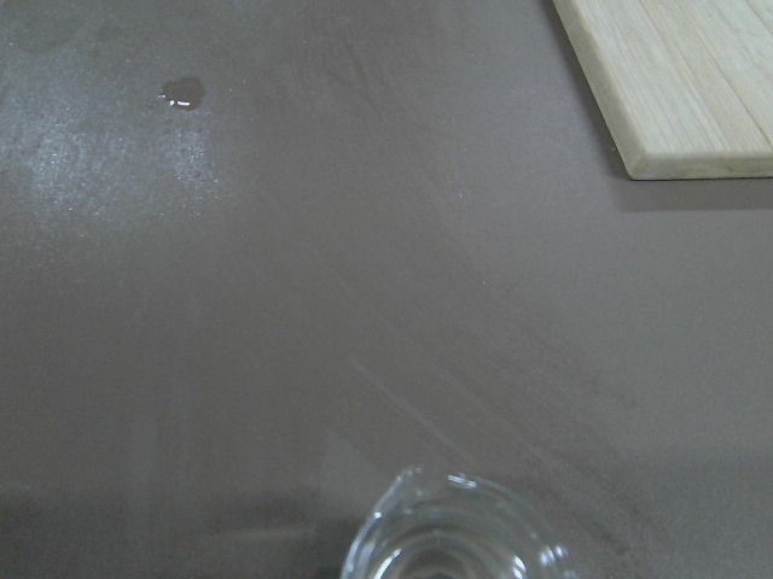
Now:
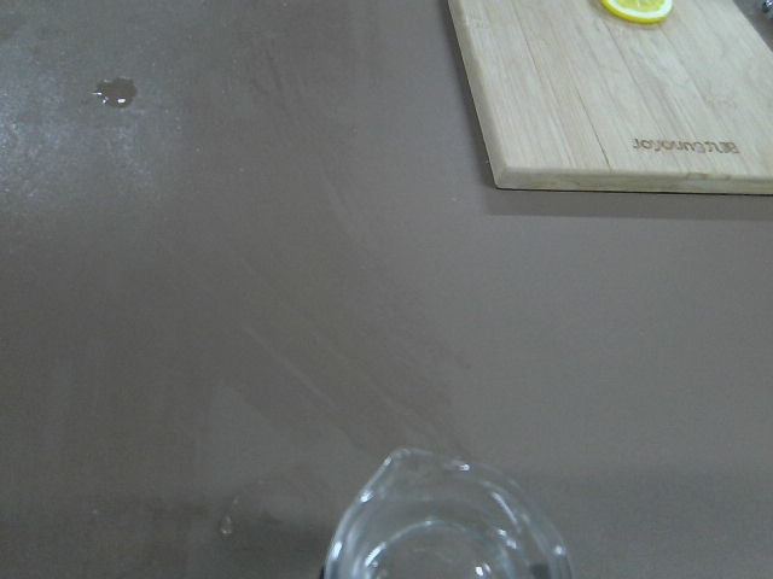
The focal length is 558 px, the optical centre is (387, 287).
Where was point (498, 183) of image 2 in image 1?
[632, 174]
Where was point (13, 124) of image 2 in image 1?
[74, 135]
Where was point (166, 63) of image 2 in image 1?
[234, 58]
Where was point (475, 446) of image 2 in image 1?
[656, 511]
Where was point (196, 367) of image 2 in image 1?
[299, 414]
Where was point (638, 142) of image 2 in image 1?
out of view
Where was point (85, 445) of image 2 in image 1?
[175, 519]
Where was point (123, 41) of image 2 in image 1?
[187, 37]
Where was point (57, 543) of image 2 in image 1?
out of view
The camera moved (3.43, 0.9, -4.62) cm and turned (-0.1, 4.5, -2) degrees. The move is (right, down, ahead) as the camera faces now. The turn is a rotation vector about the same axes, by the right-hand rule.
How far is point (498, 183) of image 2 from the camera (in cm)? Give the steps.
Same point in image 1: (632, 174)
Lens distortion: small
With the camera's turn undone = (632, 174) rotated by (0.1, -4.5, 2) degrees = (585, 184)
Disparity in x = 585 - 498 = 87 px
Pixels from centre = 585 - 387 = 198 px
Depth = (focal length * move right - pixels from centre * move ahead) / disparity = (558 * 3.43 - 198 * (-4.62)) / 87 = (1913.94 - (-914.76)) / 87 = 2828.7 / 87 = 32.5 cm
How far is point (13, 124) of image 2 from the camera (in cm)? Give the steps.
Same point in image 1: (74, 135)
Lens distortion: small
With the camera's turn undone = (74, 135) rotated by (0.1, -4.5, 2) degrees = (19, 114)
Disparity in y = 114 - 124 = -10 px
Pixels from centre = 114 - 287 = -173 px
Depth = (focal length * move down - pixels from centre * move ahead) / disparity = (558 * 0.9 - (-173) * (-4.62)) / (-10) = (502.2 - 799.26) / (-10) = -297.06 / (-10) = 29.7 cm
